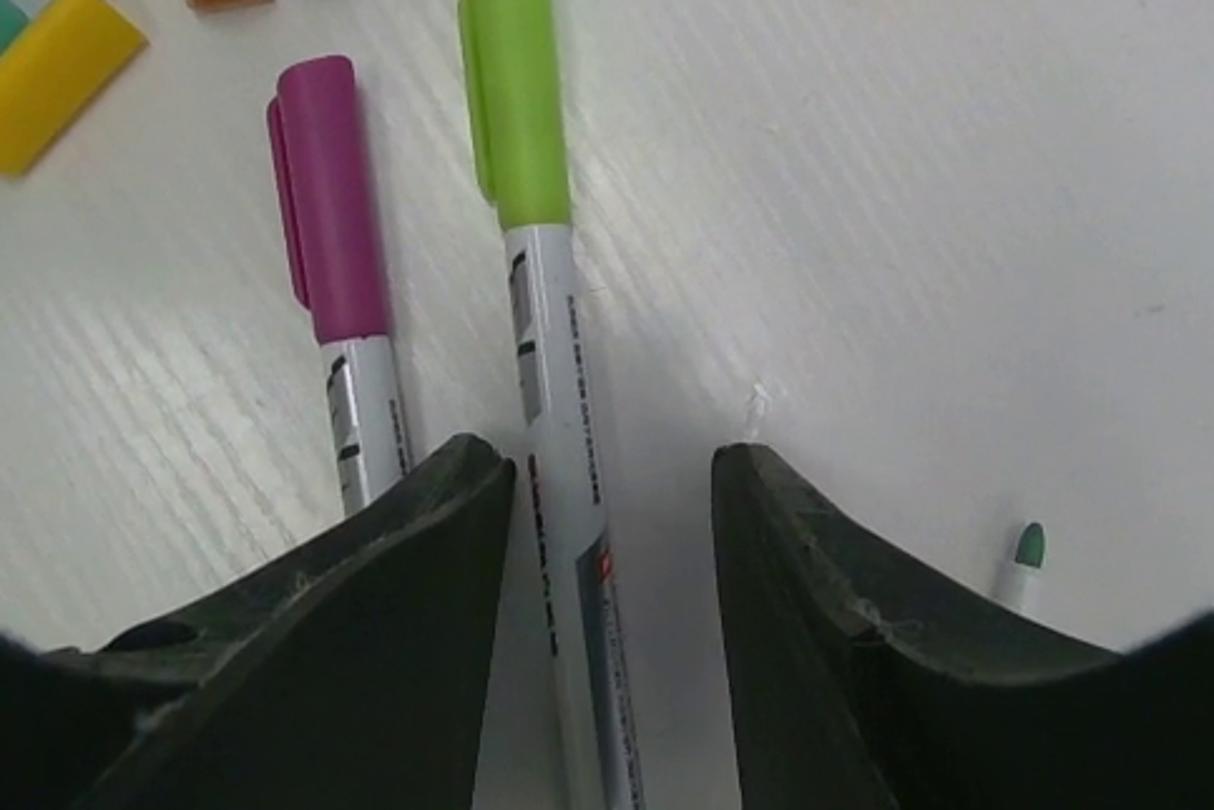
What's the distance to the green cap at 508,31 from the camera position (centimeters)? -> 14.5 cm
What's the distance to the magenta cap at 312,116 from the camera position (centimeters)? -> 14.3 cm
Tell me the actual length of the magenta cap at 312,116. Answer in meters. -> 0.041 m
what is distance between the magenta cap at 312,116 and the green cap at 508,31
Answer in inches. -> 1.2 in
